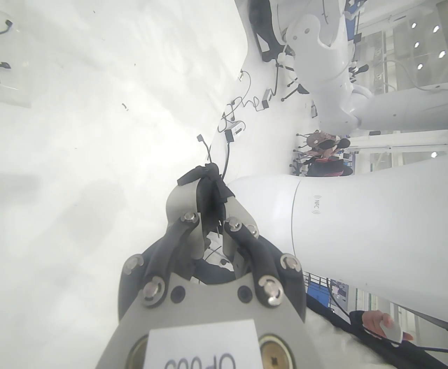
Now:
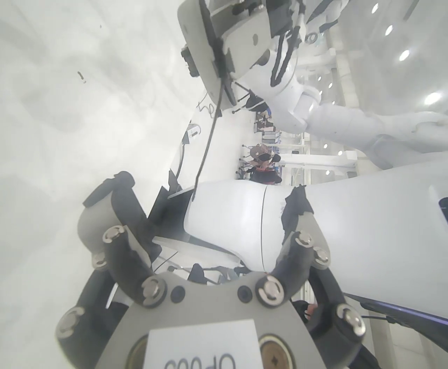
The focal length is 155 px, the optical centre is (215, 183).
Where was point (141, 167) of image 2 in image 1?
[175, 169]
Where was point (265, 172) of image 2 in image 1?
[329, 162]
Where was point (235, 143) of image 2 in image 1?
[286, 133]
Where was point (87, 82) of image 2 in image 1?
[130, 109]
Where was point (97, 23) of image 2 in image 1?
[132, 63]
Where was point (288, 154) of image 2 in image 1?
[363, 136]
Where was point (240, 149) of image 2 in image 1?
[294, 139]
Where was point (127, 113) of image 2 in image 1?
[160, 126]
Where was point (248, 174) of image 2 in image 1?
[306, 166]
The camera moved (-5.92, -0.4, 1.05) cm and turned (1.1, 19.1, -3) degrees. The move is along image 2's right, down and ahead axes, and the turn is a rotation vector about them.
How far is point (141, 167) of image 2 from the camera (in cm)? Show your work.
Match in image 1: (175, 169)
Lens distortion: small
Corrected for the turn = (175, 169) rotated by (-1.1, -19.1, 3) degrees = (113, 166)
Shift in x = 113 − 141 = -28 px
Pixels from centre = 113 − 215 = -102 px
Depth = (focal length × move right − pixels from centre × move ahead) ÷ shift = (155 × (-5.92) − (-102) × 1.05) ÷ (-28) = (-917.6 − (-107.1)) ÷ (-28) = -810.5 ÷ (-28) = 28.9 cm
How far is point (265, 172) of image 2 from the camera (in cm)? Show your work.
Match in image 1: (329, 162)
Lens distortion: small
Corrected for the turn = (329, 162) rotated by (-1.1, -19.1, 3) degrees = (264, 172)
Shift in x = 264 − 265 = -1 px, too small to triangulate
Depth by eye ≈ 374.8 cm
